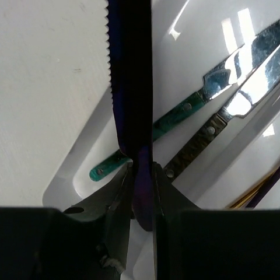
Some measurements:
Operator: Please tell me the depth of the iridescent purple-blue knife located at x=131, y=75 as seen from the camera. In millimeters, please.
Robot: approx. 113 millimeters
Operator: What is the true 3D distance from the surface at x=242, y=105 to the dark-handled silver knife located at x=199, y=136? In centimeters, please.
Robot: approx. 3.8 centimeters
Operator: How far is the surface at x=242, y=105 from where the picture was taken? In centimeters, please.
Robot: approx. 16.1 centimeters
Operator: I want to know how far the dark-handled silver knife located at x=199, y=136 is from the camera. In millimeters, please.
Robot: approx. 171 millimeters
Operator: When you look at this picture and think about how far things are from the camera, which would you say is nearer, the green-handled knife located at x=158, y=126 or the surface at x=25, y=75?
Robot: the green-handled knife located at x=158, y=126
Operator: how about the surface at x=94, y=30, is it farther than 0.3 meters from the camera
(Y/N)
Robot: N
